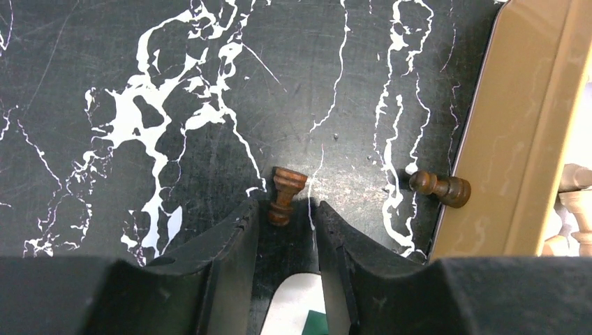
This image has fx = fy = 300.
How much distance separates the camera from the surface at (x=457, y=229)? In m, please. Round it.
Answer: 0.15 meters
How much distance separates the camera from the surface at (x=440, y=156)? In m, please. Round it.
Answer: 0.16 meters
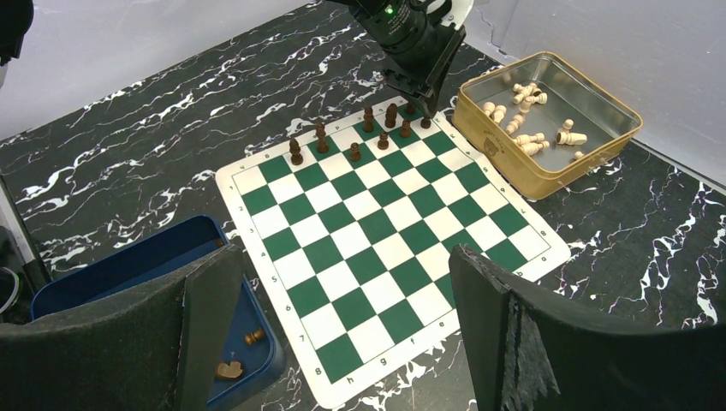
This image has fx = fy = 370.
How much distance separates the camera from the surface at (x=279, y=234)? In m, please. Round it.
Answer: 0.45 meters
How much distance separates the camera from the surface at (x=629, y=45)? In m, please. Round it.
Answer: 0.50 meters
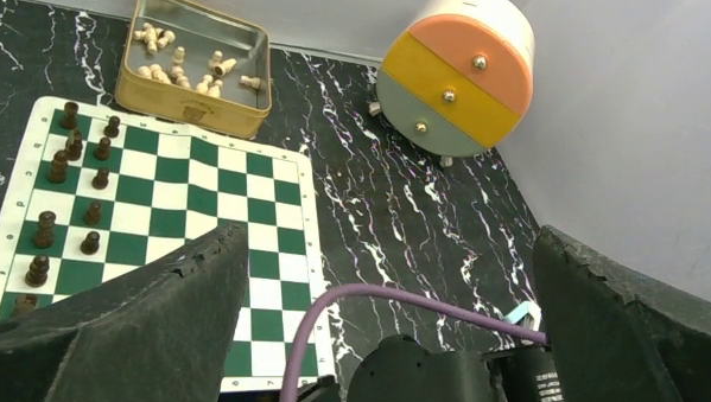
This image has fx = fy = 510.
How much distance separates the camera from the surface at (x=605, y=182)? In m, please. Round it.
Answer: 0.87 meters
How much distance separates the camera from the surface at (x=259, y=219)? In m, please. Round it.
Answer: 0.65 meters
